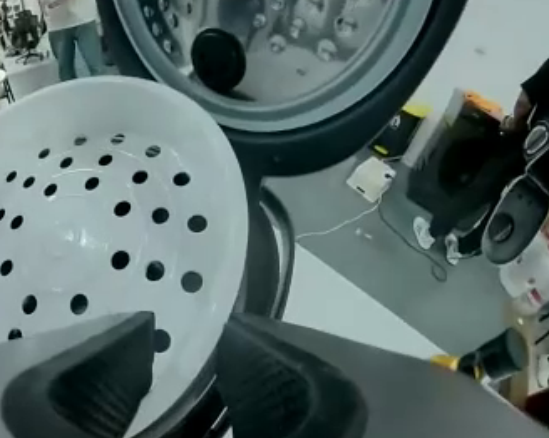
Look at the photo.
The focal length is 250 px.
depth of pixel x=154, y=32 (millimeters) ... 157
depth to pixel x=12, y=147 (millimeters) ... 108
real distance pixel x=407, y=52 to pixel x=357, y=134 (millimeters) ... 49
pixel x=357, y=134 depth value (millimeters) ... 138
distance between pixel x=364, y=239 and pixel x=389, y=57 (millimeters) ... 1599
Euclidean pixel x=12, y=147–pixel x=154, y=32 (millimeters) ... 149
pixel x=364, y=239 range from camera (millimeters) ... 1618
